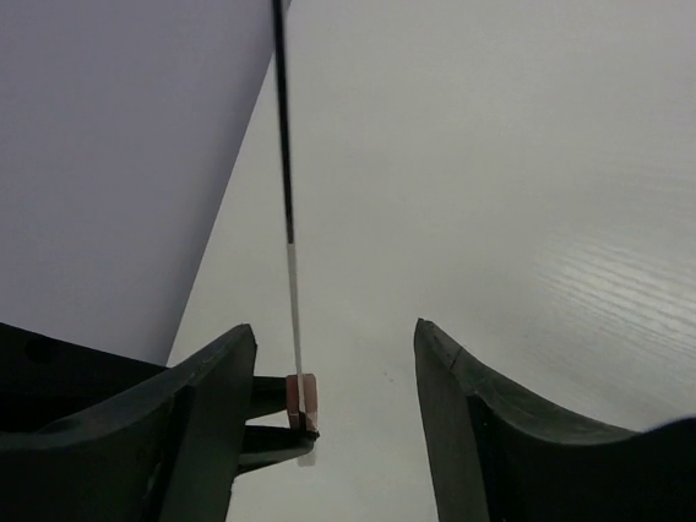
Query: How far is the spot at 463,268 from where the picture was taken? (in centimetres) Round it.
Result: 30
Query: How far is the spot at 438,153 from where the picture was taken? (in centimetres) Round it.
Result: 34
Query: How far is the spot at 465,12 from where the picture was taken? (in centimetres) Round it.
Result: 35
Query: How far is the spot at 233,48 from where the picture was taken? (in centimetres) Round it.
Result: 59
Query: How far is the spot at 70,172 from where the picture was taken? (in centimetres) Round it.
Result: 53
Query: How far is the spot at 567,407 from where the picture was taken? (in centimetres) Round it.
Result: 23
